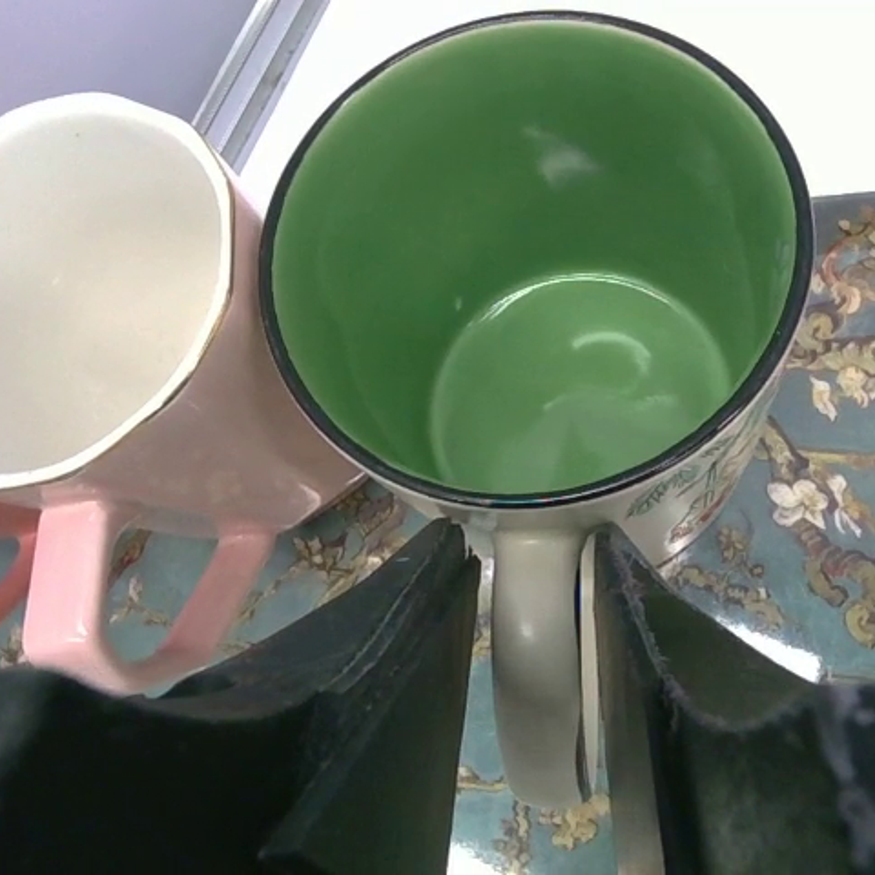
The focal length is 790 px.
<question>After a left-right flip of the image, is the cream mug at (536, 256) to the right or left of the pink faceted mug at (64, 372)? Answer in JSON.</question>
<answer>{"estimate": "left"}</answer>
<question>Suppose something hits the pink faceted mug at (64, 372) on the side next to the cream mug at (536, 256). Does the pink faceted mug at (64, 372) move left or right in the image? Answer in JSON.</question>
<answer>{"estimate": "left"}</answer>
